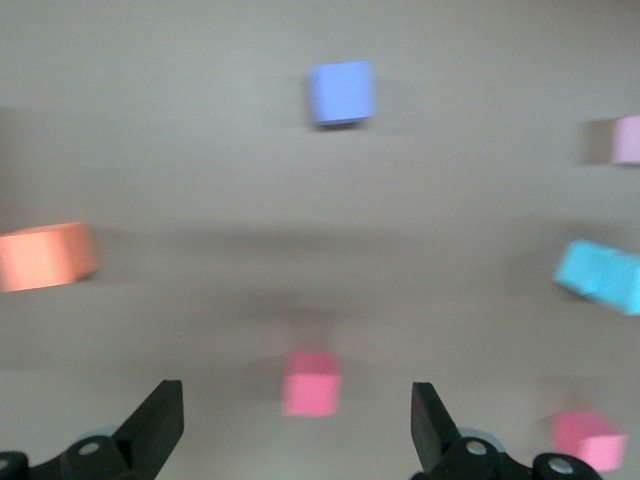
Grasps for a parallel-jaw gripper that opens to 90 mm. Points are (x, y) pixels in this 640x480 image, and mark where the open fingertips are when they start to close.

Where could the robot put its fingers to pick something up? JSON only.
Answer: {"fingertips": [[281, 382], [339, 381]]}

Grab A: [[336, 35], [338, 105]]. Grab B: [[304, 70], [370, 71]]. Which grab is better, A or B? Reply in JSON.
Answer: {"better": "B", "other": "finger_hits_object"}

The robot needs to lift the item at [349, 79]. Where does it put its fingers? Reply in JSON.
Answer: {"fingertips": [[305, 99], [372, 92]]}

